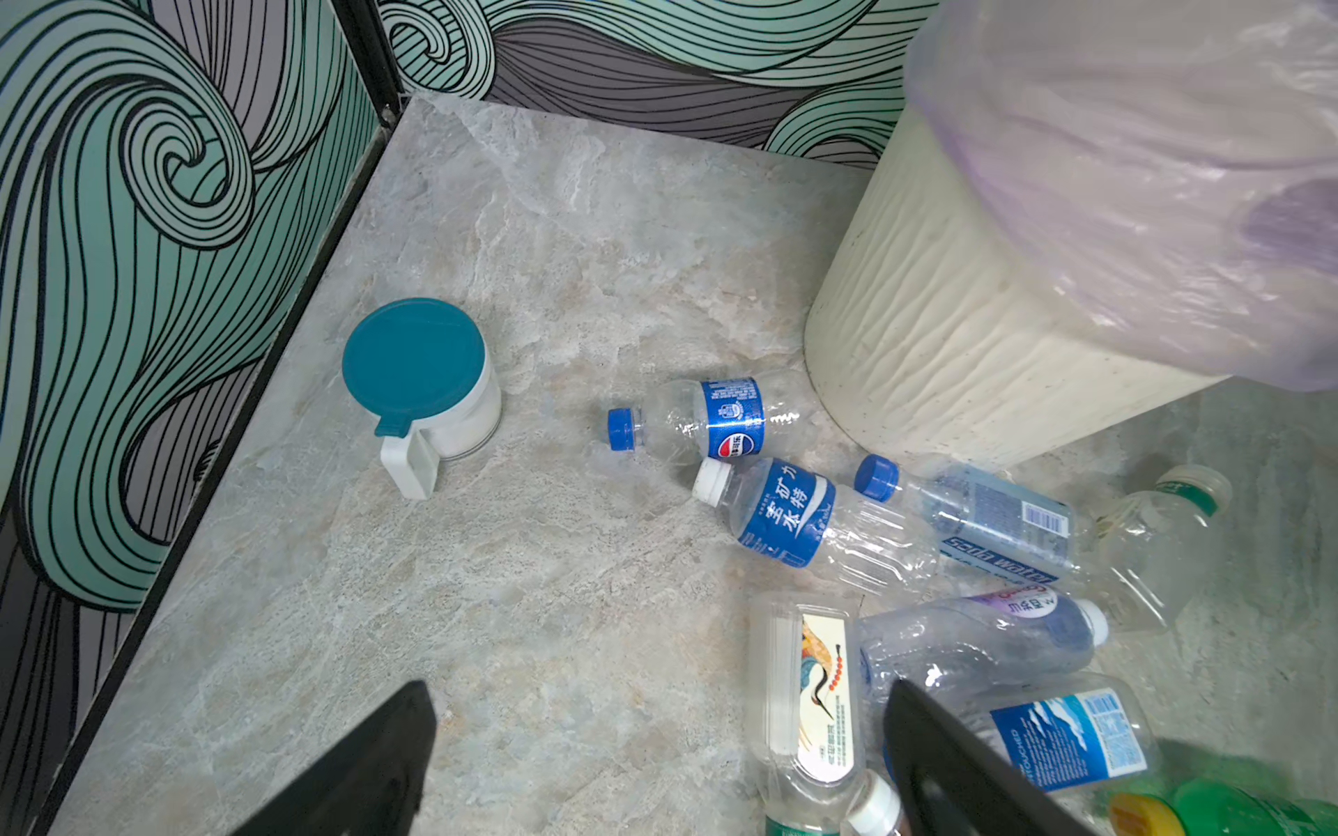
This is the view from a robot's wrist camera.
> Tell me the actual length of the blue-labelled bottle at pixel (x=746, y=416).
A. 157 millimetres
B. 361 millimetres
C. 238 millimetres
A
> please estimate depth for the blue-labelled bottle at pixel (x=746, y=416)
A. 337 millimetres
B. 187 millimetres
A
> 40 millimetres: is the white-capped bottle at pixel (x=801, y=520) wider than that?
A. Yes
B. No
A
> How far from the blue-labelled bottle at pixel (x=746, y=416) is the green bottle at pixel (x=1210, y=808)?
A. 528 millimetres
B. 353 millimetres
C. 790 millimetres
B
